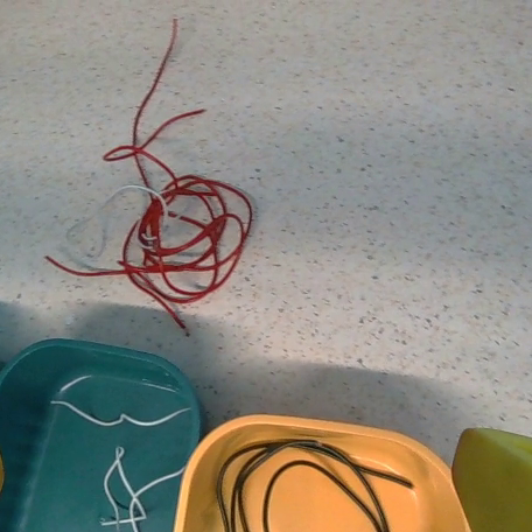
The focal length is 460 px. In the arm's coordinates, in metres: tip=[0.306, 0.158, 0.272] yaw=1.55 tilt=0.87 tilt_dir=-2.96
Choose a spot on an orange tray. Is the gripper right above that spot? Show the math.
Orange tray: at (316, 522)
Going straight down, the gripper lands at: (307, 463)
Error right in the image ~ 0.003 m
Error up in the image ~ -0.038 m
Image right, in the arm's axes = (cos(yaw), sin(yaw)) = (cos(1.55), sin(1.55)) = (0.021, 1.000)
Image up, in the arm's axes = (-sin(yaw), cos(yaw)) = (-1.000, 0.021)
Move = error right * image right + error up * image up = 0.003 * (0.021, 1.000) + (-0.038) * (-1.000, 0.021) = (0.038, 0.002) m
Target = tip + move = (0.306, 0.158) + (0.038, 0.002) = (0.344, 0.160) m
Length of the move = sqrt(0.038**2 + 0.002**2) = 0.038 m
Lined up (within 0.02 m)? 0.038 >= 0.02, so no
